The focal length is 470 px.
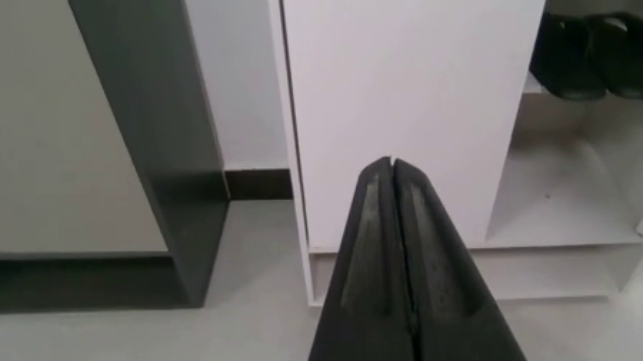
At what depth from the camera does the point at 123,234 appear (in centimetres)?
61.6

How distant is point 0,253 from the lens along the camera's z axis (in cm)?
64.3

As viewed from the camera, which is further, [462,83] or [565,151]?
[565,151]

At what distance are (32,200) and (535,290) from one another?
2.281 ft

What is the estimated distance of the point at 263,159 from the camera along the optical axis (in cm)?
86.8

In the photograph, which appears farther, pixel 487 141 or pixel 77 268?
pixel 77 268

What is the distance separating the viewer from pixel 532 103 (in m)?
0.742

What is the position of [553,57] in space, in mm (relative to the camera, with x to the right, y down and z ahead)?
(281, -148, 547)

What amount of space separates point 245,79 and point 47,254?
0.380 meters

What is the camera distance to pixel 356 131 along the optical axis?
51.1cm

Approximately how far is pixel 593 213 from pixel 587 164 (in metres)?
0.104

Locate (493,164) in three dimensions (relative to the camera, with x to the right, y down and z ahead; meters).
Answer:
(0.202, -0.018, 0.534)

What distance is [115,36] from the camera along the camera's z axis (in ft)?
1.662

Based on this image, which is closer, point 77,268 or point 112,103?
point 112,103

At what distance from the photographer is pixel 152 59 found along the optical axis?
0.591 meters

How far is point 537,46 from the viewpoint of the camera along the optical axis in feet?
1.860

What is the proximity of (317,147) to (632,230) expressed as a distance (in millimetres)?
448

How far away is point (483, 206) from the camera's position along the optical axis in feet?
1.883

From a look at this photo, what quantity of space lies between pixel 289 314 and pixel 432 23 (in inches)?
18.57

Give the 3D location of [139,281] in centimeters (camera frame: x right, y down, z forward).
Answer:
(-28.5, 16.0, 74.8)

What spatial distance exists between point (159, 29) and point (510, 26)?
427 mm
